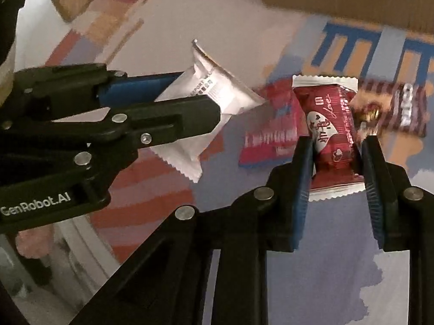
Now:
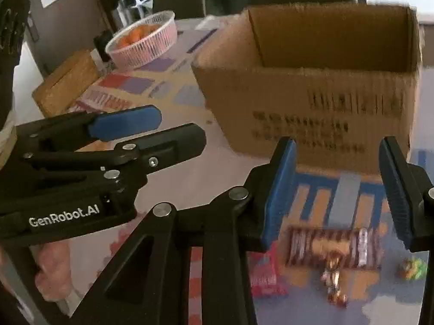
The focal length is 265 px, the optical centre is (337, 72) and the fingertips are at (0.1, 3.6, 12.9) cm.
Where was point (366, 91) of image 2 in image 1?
out of view
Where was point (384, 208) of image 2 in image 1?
[431, 67]
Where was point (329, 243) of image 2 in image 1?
[368, 95]
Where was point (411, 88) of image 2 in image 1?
out of view
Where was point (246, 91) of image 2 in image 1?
out of view
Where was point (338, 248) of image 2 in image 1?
[377, 100]
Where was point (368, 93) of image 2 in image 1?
out of view
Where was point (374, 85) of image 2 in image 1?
out of view
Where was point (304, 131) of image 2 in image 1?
out of view
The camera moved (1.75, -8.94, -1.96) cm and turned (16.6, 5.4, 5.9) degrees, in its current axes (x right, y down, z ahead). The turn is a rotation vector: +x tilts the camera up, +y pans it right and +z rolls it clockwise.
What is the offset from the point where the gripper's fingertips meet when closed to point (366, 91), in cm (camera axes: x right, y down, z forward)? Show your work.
Same point in image 1: out of view, so can't triangulate
Estimated depth ≈ 21.1 cm
Right of the camera = (x − centre x) × depth ÷ focal length = (366 − 337) × 21.1 ÷ 265 = 2.3 cm
Down from the camera = (y − centre y) × depth ÷ focal length = (91 − 72) × 21.1 ÷ 265 = 1.5 cm
Offset = (right, down, depth) − fingertips = (2.3, 1.5, 21.1) − (0.1, 3.6, 12.9) = (2.2, -2.1, 8.2) cm
Would the fingertips close on that exact spot? no
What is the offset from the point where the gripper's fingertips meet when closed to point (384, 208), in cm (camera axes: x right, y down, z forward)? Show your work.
Same point in image 1: (431, 67)
Lens distortion: too large to triangulate
Estimated depth ≈ 25.3 cm
Right of the camera ≈ 5.0 cm
Down from the camera ≈ 14.5 cm
Offset = (right, down, depth) − fingertips = (5.0, 14.5, 25.3) − (0.1, 3.6, 12.9) = (4.9, 10.9, 12.4) cm
Would the fingertips close on that exact spot? no
